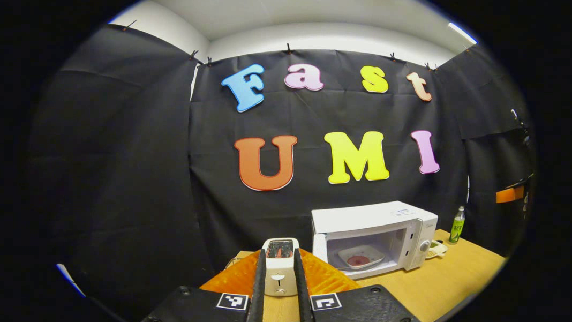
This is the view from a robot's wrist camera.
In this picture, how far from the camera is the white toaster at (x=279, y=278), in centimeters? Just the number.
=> 33.0
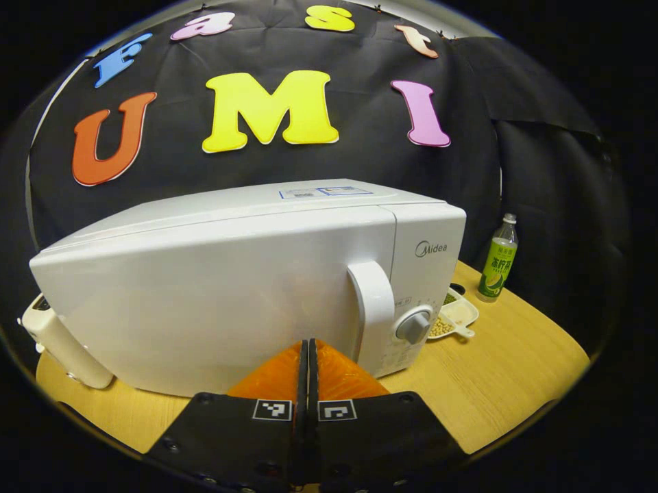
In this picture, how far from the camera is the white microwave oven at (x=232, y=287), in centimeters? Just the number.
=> 11.0
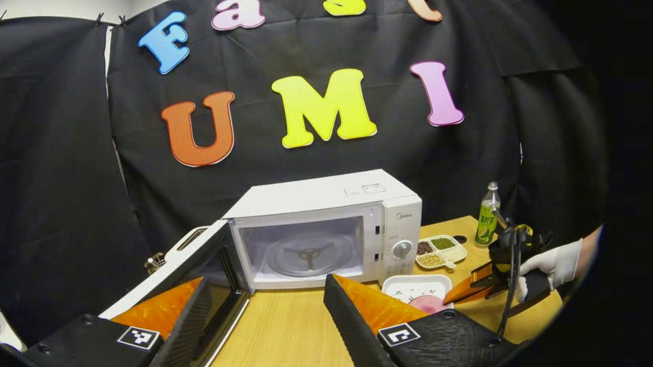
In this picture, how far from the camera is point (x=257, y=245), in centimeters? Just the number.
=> 53.8
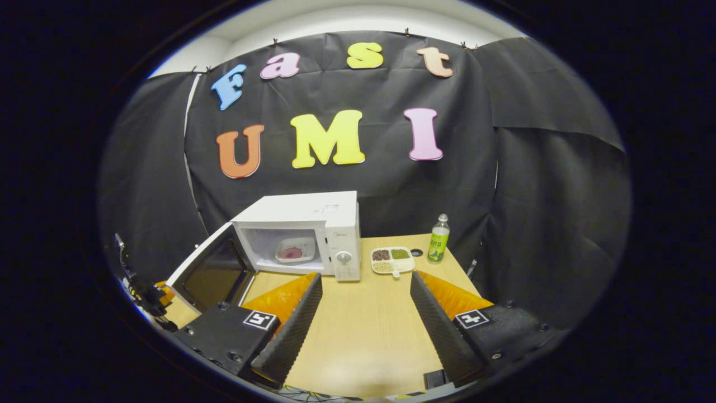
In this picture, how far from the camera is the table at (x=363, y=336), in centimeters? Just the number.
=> 34.0
